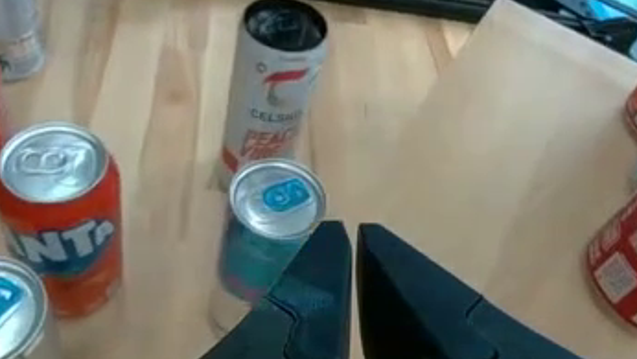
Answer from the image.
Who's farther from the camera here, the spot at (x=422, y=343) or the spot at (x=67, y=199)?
the spot at (x=67, y=199)
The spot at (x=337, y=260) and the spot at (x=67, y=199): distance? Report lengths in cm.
24.5 centimeters
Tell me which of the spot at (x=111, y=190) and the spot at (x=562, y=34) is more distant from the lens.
the spot at (x=562, y=34)
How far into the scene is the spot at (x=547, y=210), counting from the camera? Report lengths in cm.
33.0 centimeters
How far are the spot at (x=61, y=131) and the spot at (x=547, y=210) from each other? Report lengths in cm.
27.0 centimeters
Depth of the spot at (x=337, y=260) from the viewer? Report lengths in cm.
8.8 centimeters
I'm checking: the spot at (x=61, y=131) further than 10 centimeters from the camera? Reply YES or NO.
YES
